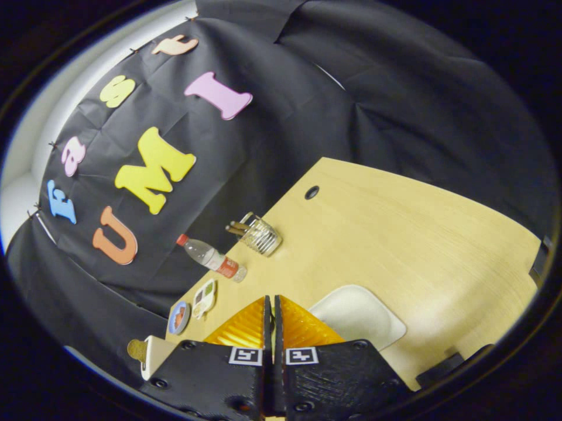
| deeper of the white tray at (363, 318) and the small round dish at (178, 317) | The small round dish. |
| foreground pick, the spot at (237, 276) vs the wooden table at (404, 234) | The wooden table at (404, 234). |
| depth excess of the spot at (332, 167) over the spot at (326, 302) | 0.365 meters. |
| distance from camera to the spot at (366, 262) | 0.272 meters. |
